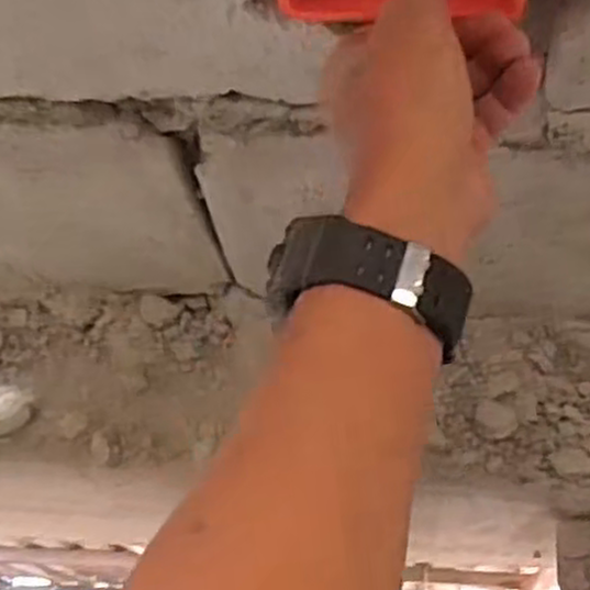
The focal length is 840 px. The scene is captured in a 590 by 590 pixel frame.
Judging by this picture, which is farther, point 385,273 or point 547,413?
point 547,413

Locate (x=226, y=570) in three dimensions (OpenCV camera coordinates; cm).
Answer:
(-1.9, 7.6, 23.0)

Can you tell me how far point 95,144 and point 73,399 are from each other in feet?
0.744

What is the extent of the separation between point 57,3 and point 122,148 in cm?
9.8

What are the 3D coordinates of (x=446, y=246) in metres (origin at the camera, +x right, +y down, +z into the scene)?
(0.054, -0.017, 0.297)

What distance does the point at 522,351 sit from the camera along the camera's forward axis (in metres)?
0.601

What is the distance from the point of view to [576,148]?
1.411 feet

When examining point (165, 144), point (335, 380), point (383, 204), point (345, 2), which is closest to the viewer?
point (335, 380)

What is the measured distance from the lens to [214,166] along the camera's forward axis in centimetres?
50.1

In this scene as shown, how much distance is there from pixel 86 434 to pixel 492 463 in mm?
297

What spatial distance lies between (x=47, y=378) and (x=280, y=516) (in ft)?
1.492

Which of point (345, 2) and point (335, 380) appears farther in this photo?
point (345, 2)

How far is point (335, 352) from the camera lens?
0.874 ft

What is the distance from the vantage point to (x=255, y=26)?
0.398 meters

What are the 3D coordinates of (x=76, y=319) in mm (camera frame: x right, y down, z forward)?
(-164, 21, 673)

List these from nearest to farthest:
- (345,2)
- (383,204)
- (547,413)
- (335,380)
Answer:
(335,380), (383,204), (345,2), (547,413)

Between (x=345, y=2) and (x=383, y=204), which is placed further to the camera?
(x=345, y=2)

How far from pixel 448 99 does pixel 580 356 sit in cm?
35.3

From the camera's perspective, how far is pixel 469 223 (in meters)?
0.309

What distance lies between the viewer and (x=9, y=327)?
2.228 ft

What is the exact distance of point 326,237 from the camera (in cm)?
29.2

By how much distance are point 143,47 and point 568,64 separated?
200 mm

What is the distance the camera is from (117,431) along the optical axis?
0.639 metres
